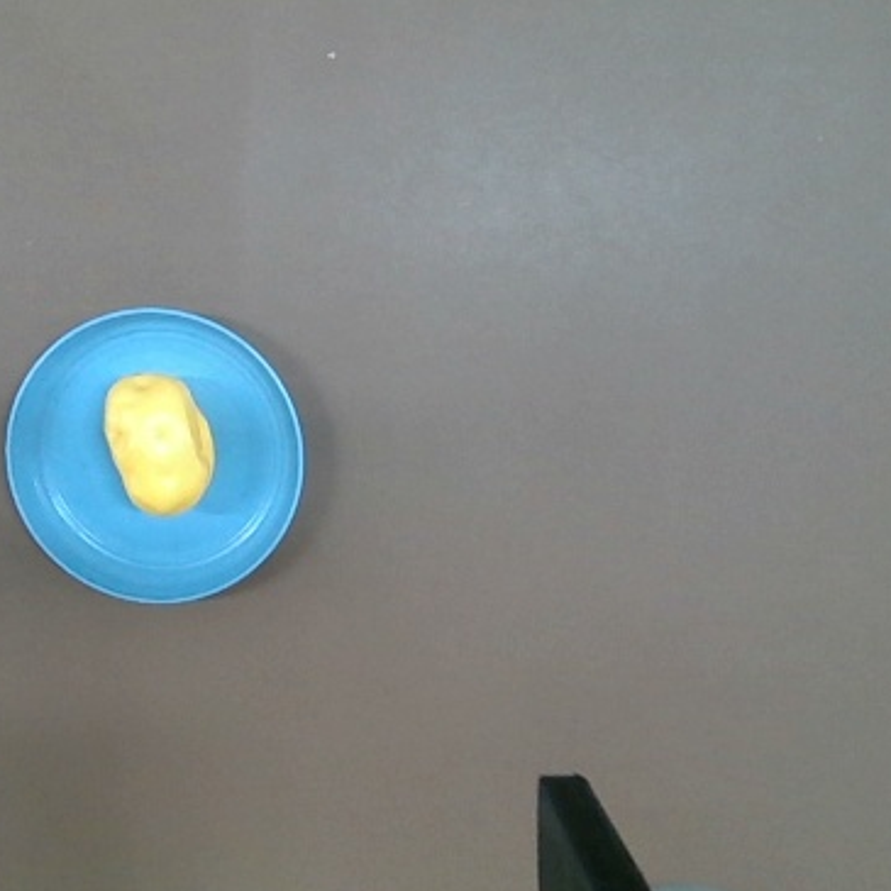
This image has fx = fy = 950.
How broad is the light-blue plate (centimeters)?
Around 19.9 centimetres, I'd say.
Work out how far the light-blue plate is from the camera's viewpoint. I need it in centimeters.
Approximately 64.9 centimetres.
